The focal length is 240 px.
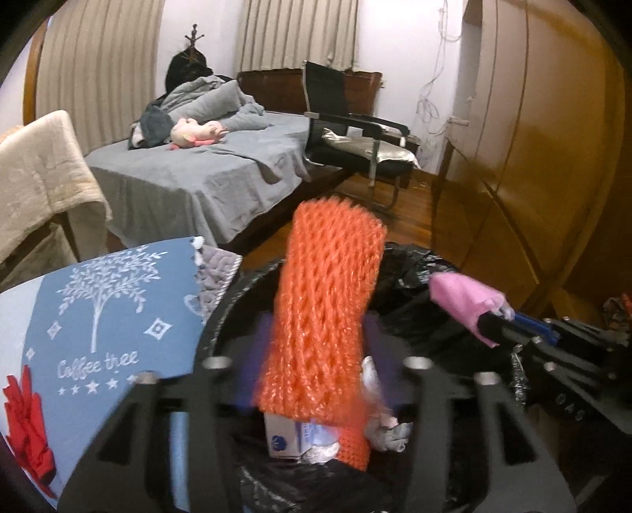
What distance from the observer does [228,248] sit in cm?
93.3

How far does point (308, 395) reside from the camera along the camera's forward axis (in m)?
0.097

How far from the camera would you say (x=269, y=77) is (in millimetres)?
2209

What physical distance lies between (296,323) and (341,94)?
1.567 metres

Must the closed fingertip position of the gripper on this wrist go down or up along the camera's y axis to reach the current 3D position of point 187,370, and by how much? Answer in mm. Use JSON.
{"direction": "down", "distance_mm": 70}

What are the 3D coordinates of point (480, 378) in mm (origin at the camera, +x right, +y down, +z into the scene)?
(58, 42, 64)

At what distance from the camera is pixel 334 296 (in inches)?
4.77

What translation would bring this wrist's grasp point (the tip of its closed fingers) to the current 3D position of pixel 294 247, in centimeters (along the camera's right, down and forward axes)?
(-1.4, -4.2, 0.9)

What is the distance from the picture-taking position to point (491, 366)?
21.2cm

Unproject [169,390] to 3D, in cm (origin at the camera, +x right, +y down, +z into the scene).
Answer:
(-5.2, 4.6, 6.4)

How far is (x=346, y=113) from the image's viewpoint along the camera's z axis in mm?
1333

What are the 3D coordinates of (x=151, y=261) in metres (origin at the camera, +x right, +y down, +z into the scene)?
(-0.243, 0.003, 0.295)

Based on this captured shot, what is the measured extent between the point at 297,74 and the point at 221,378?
2882 mm

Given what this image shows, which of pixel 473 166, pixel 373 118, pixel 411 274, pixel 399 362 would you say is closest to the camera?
pixel 399 362

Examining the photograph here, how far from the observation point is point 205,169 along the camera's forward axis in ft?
2.491

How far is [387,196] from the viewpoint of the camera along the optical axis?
1878 millimetres

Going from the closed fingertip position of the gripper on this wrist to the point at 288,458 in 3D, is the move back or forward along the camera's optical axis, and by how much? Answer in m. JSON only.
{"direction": "forward", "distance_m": 0.048}

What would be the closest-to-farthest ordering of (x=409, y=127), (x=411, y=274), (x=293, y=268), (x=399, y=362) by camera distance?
(x=399, y=362) < (x=293, y=268) < (x=411, y=274) < (x=409, y=127)

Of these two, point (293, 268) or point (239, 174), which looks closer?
point (293, 268)

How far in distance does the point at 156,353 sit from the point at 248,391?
7.53 inches

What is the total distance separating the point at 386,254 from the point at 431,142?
229.6cm

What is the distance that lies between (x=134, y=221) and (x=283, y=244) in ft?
2.623

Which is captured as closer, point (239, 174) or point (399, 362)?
point (399, 362)

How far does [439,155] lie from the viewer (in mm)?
2052

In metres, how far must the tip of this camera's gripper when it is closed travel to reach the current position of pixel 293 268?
0.033

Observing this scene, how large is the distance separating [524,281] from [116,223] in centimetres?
174.0

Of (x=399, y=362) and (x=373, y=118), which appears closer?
(x=399, y=362)
